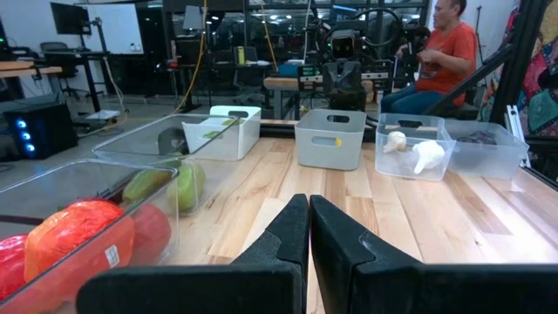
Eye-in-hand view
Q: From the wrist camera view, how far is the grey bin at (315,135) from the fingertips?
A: ~44.1 centimetres
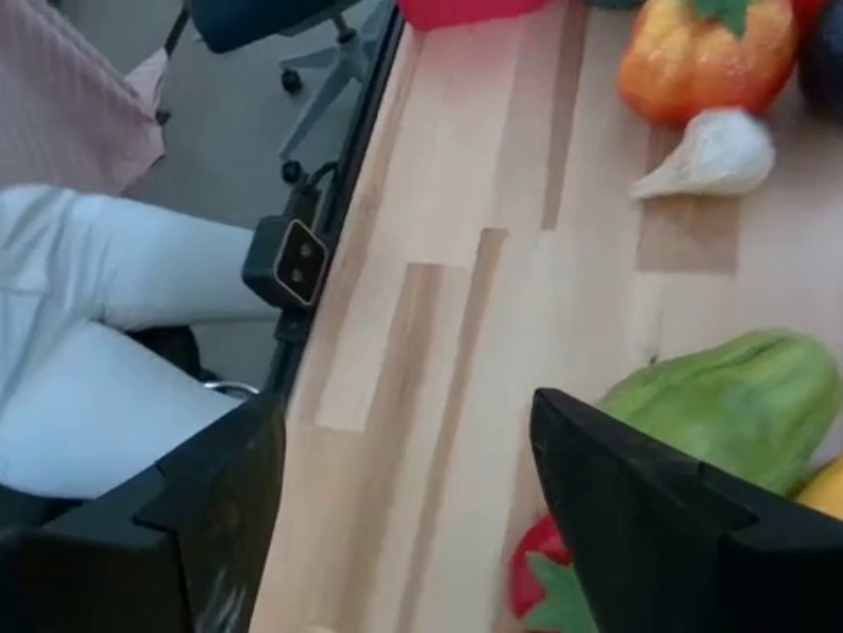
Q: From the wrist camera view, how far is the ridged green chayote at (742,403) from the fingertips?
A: ~17.0 centimetres
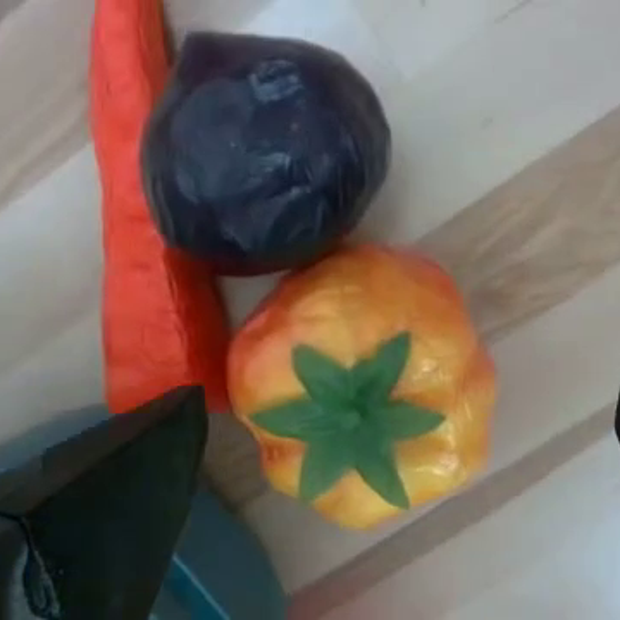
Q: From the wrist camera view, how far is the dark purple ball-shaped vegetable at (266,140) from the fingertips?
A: ~6.8 centimetres
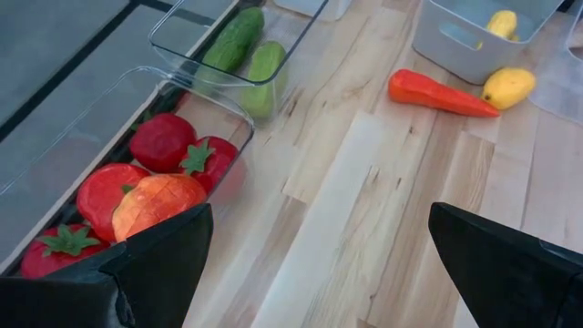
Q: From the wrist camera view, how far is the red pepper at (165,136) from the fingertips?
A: ~25.7 centimetres
